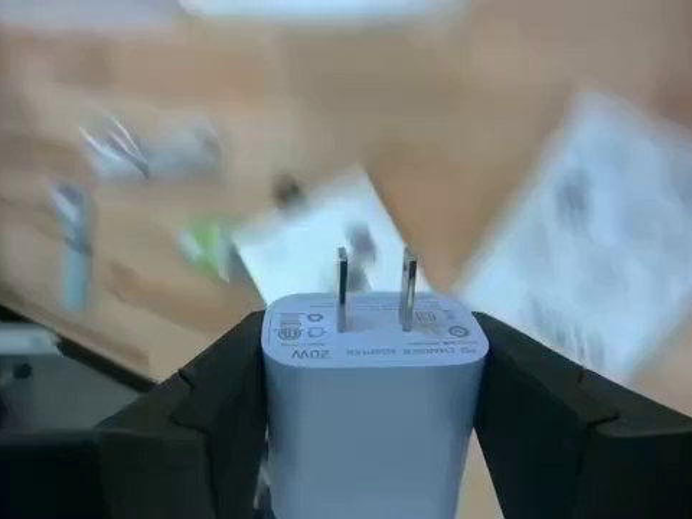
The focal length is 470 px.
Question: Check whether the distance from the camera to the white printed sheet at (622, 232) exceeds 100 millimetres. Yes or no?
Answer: Yes

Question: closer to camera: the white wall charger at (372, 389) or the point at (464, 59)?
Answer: The white wall charger at (372, 389)

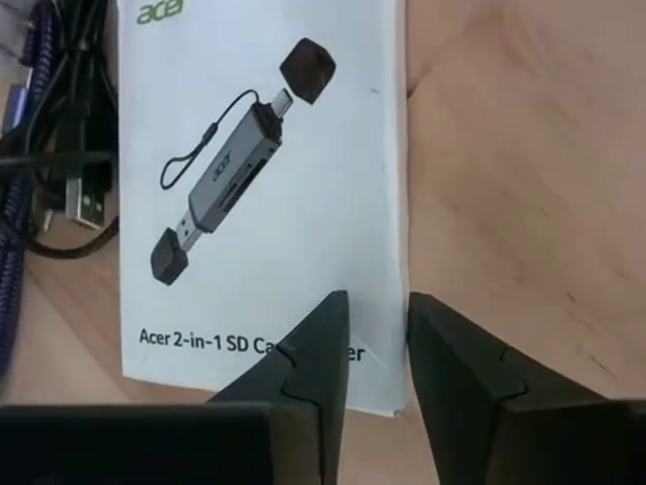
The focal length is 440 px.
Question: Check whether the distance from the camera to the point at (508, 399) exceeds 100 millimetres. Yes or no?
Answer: No

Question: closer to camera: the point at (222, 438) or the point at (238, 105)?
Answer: The point at (222, 438)

